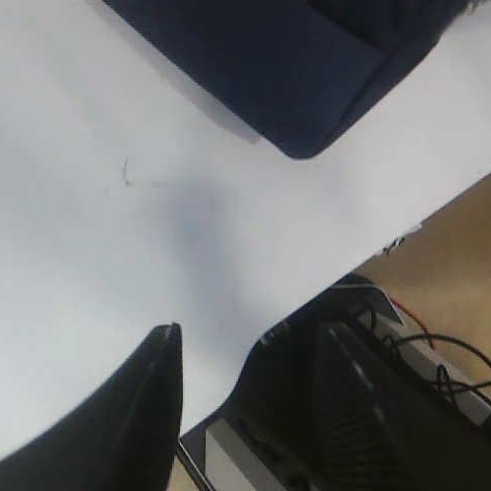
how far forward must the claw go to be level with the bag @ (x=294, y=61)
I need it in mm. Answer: Roughly 169 millimeters.
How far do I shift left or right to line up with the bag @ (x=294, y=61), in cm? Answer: 2.3 centimeters to the right.
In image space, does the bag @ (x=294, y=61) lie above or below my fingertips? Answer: Above.
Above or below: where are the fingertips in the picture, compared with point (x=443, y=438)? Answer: Above.
